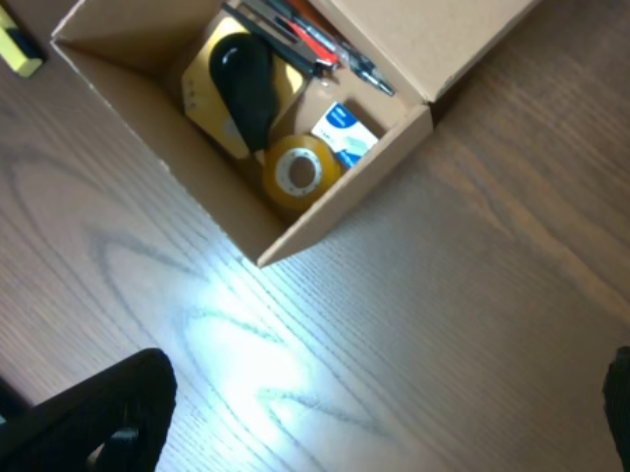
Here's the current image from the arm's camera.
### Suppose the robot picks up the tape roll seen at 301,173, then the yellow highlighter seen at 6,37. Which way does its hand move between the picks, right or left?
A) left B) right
A) left

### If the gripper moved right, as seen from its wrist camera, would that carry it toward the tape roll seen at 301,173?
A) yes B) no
B) no

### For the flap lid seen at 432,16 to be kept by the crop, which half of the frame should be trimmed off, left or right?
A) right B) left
B) left

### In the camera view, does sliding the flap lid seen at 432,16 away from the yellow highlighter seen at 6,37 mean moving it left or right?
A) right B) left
A) right

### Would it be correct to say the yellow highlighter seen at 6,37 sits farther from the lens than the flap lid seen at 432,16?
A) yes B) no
A) yes

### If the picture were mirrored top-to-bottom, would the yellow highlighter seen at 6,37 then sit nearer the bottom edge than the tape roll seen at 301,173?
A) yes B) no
A) yes

